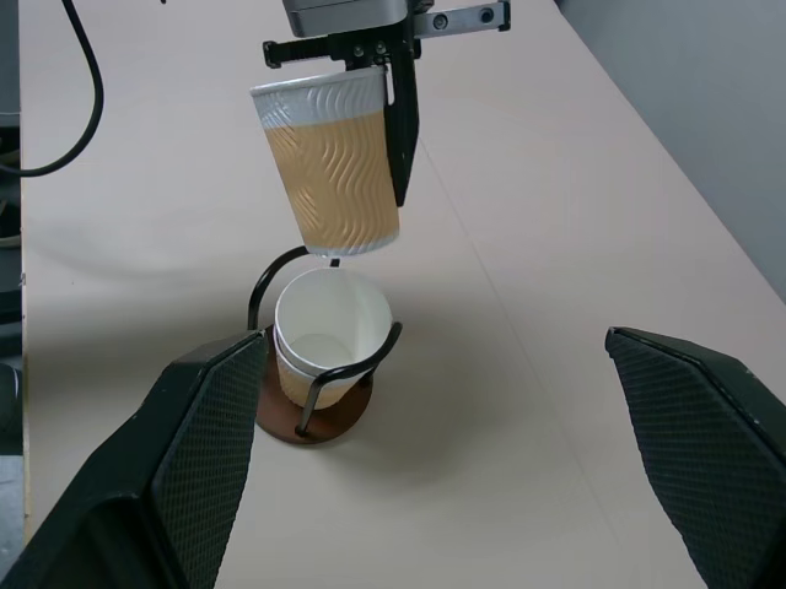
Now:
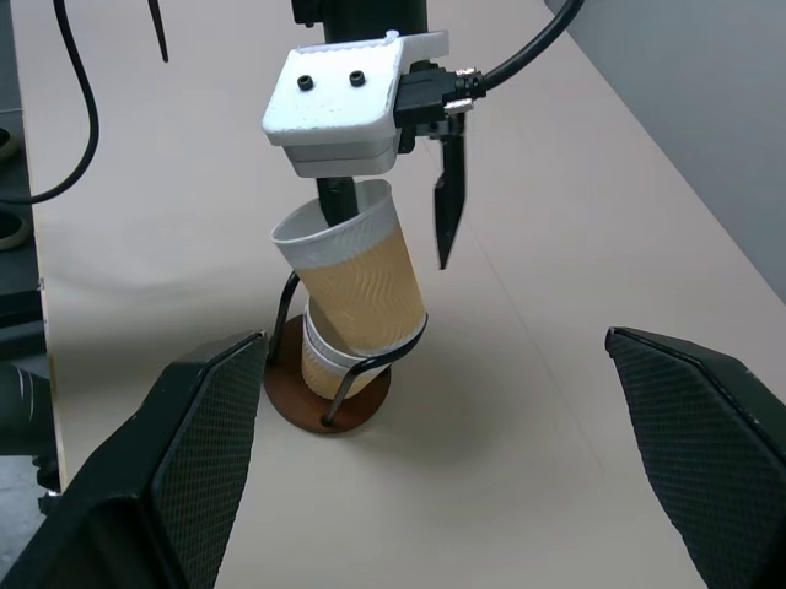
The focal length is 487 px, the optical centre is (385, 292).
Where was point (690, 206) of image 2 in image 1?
[699, 214]
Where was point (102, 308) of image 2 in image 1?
[81, 309]
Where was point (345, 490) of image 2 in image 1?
[320, 502]
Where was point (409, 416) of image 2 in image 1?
[391, 427]
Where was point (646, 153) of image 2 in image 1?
[654, 158]
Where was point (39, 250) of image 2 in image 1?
[25, 247]
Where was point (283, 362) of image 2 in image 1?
hidden
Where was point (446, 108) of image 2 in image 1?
moved
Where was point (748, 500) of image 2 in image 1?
on the gripper
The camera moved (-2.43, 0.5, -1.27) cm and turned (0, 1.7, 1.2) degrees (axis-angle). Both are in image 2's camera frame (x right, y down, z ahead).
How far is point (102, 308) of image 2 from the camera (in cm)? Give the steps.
Match in image 1: (81, 309)
Lens distortion: small
Corrected for the turn = (81, 309) rotated by (0, -1.7, -1.2) degrees = (61, 316)
Parallax in x = 61 - 102 = -41 px
Pixels from centre = 61 - 385 = -324 px
Depth = (focal length * move right - pixels from centre * move ahead) / parallax = (487 * (-2.43) - (-324) * (-1.27)) / (-41) = (-1183.41 - 411.48) / (-41) = -1594.89 / (-41) = 38.9 cm
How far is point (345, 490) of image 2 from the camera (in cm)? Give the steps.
Match in image 1: (320, 502)
Lens distortion: small
Corrected for the turn = (320, 502) rotated by (0, -1.7, -1.2) degrees = (310, 504)
Parallax in x = 310 - 345 = -35 px
Pixels from centre = 310 - 385 = -75 px
Depth = (focal length * move right - pixels from centre * move ahead) / parallax = (487 * (-2.43) - (-75) * (-1.27)) / (-35) = (-1183.41 - 95.25) / (-35) = -1278.66 / (-35) = 36.5 cm
